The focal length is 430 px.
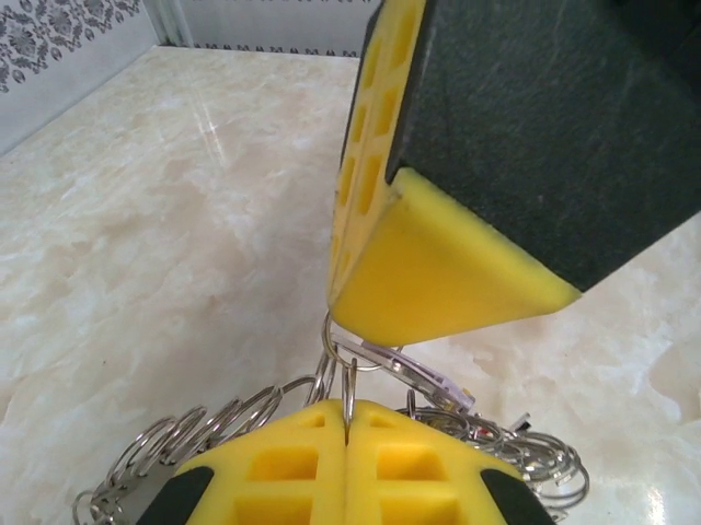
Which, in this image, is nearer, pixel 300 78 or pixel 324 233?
pixel 324 233

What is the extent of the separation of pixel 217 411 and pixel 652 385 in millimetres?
242

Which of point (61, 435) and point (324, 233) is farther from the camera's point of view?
point (324, 233)

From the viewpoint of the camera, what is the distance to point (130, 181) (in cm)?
41.2

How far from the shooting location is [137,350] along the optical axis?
28.4 cm

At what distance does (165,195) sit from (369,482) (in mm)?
381

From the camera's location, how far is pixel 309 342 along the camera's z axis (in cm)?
27.3

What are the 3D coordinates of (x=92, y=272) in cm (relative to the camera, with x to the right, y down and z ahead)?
(-19.6, 0.5, 33.5)

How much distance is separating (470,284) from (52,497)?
0.268 m

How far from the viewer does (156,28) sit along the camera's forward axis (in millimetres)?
665

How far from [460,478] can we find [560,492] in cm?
18.3

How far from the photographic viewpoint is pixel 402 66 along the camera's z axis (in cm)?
6.2

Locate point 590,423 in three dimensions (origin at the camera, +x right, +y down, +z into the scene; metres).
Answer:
(0.129, 0.082, 0.222)

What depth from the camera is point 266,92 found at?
19.69 inches

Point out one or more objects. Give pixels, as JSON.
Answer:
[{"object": "clear lilac key", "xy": [433, 377]}, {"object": "keyring", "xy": [209, 432]}]

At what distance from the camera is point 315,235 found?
335mm

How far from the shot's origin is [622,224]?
0.202 feet

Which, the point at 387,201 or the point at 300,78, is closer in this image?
the point at 387,201
